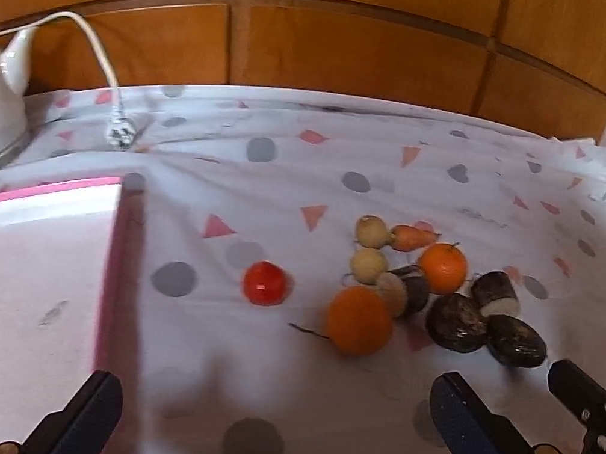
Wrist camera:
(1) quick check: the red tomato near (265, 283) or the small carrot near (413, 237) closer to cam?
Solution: The red tomato.
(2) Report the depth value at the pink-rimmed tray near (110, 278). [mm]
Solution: 202 millimetres.
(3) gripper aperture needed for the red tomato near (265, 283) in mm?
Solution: 27 millimetres.
